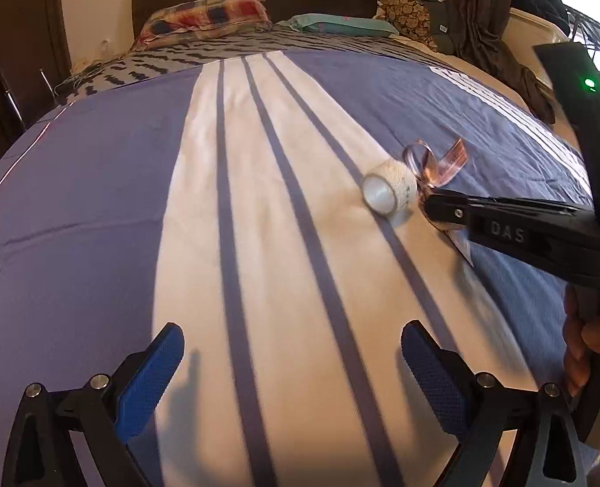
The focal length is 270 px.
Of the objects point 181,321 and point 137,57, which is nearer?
point 181,321

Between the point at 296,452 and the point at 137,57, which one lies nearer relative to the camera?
the point at 296,452

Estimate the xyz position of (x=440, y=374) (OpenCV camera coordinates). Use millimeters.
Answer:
(46, 42, 72)

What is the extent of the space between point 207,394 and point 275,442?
0.04 metres

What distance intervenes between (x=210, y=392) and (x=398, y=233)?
149 millimetres

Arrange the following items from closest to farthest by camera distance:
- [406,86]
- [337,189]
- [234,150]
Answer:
[337,189], [234,150], [406,86]

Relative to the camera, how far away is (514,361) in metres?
0.11

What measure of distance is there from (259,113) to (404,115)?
18.9cm

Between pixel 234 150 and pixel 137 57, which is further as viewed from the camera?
pixel 137 57

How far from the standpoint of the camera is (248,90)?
0.36 m

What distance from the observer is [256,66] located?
1.559 ft

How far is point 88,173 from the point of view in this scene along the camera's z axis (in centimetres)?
22.9

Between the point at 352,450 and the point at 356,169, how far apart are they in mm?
202

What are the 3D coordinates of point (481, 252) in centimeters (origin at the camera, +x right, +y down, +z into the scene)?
(13.3, 0.6, 16.6)

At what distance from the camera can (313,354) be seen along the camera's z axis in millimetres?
125

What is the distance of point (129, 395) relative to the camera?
0.06 m

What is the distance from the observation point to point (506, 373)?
0.352ft

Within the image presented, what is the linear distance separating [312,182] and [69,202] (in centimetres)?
24.3

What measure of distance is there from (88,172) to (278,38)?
0.94 meters

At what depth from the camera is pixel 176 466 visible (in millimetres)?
82

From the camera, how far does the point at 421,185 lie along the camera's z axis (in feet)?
0.62

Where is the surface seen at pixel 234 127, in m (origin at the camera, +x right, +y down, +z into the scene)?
(-0.073, -0.130, 0.279)

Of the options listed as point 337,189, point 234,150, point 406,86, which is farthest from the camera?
point 406,86
